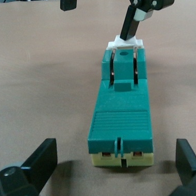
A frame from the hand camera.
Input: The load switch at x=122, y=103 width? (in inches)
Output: 1.6
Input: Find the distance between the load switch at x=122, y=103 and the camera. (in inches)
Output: 6.2
